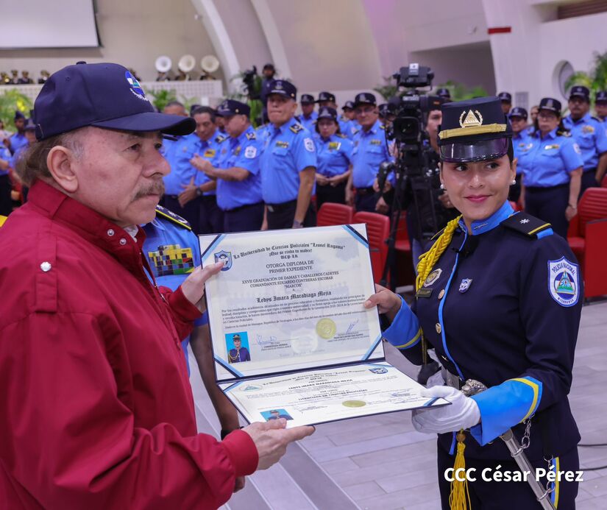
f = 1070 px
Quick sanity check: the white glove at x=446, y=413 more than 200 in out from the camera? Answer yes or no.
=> No.
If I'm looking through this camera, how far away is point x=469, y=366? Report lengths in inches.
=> 85.3
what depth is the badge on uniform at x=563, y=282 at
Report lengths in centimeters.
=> 204.5
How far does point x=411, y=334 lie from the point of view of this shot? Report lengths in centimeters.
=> 237.0
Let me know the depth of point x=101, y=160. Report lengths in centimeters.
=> 175.0
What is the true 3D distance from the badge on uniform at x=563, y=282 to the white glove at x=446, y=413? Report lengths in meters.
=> 0.340
